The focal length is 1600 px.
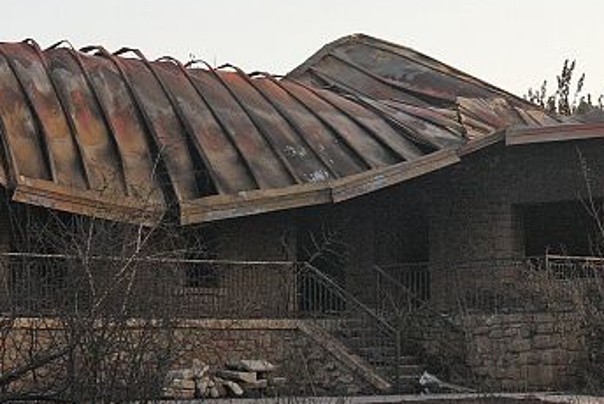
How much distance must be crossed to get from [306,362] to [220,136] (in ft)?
16.1

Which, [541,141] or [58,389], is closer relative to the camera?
[58,389]

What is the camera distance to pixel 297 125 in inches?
1118

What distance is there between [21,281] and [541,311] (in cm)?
789

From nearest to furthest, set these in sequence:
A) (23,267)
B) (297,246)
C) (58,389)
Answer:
(58,389) → (23,267) → (297,246)

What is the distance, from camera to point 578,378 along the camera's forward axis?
23643 millimetres

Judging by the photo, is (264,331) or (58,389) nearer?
(58,389)

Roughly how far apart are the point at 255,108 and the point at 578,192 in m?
6.19

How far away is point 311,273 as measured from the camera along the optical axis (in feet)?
89.8

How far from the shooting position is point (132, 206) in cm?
2335

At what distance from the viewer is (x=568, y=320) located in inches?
938

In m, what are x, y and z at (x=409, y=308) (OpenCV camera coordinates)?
(1.71, 1.68, 25.44)

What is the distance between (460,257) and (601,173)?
316cm

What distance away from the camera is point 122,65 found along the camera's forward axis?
2789 centimetres

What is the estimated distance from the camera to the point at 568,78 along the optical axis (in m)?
39.1

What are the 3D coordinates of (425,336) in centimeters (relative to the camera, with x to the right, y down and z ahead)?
(194, 210, 2514)

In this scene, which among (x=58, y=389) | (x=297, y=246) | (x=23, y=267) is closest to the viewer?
(x=58, y=389)

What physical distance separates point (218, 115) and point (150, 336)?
698 inches

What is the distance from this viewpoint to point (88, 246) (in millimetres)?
10934

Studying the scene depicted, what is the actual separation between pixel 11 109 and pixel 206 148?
10.8 ft

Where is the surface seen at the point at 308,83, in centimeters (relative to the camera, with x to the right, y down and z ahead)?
(13, -258, 3478)

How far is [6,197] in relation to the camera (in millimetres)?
25191

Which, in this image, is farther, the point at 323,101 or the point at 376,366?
the point at 323,101
